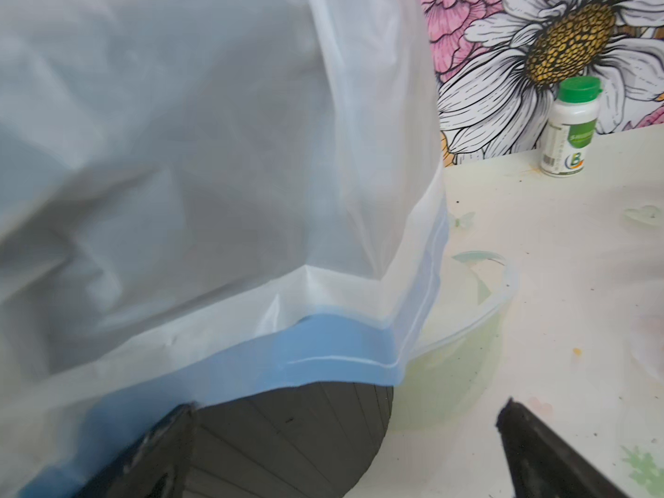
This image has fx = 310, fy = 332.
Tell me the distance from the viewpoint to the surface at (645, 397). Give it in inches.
Roughly 8.4 in.
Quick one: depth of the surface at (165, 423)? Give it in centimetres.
Estimated at 8.3 cm.
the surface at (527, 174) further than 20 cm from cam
yes
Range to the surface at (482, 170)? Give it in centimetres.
Around 44.9 cm.
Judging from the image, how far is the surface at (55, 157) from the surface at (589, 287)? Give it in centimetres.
Roughly 37.3 cm in a straight line.
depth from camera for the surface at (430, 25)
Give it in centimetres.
The surface at (430, 25) sits about 37.3 cm away.
